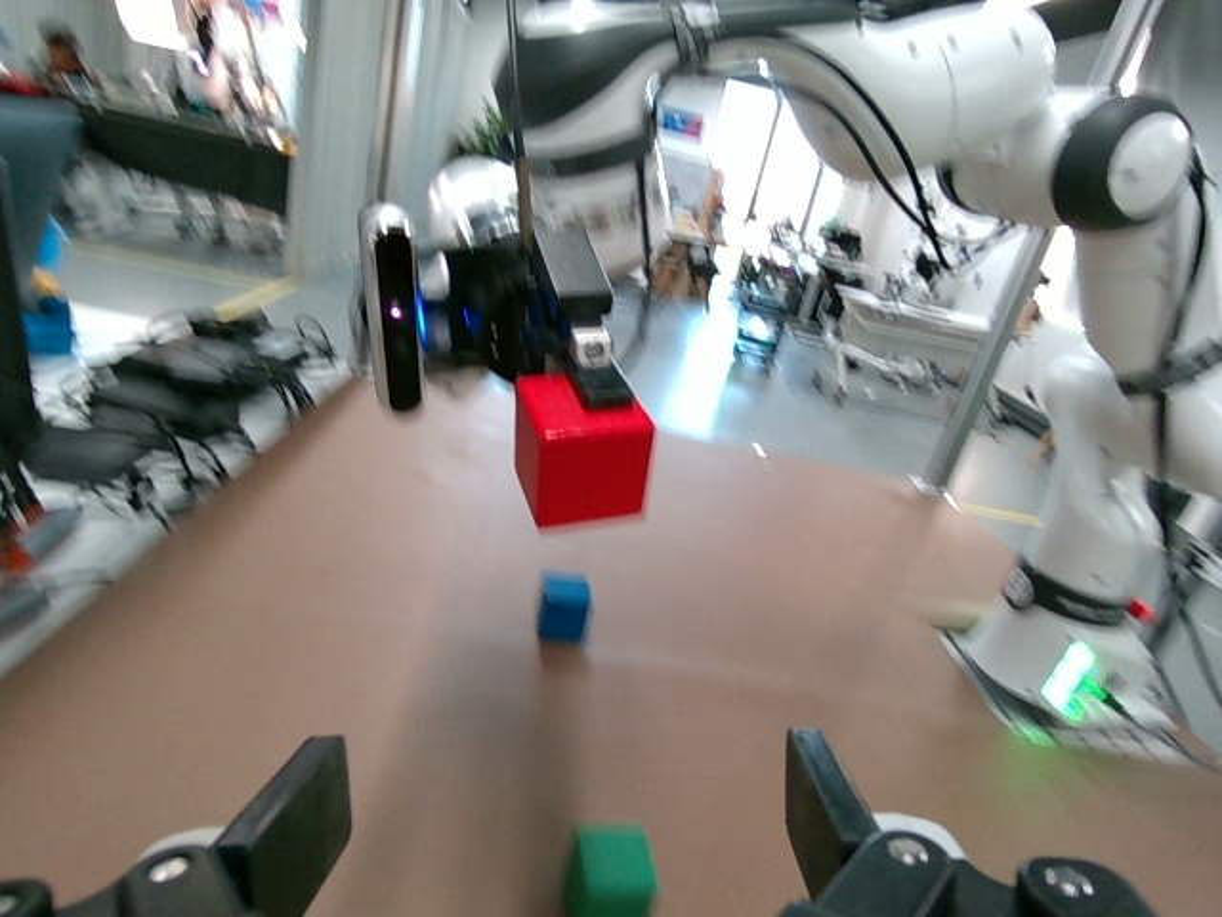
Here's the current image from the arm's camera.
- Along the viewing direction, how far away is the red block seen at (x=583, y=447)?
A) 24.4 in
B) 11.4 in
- B)
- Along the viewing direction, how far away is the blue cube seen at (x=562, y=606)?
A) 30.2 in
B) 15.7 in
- A)
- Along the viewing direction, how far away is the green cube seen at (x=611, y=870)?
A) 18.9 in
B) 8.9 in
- A)
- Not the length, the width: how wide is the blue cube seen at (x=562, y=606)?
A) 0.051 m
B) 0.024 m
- A)
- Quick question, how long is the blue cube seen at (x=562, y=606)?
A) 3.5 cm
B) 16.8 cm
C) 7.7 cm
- C)
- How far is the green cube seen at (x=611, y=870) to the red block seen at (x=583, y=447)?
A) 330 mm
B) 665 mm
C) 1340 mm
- A)
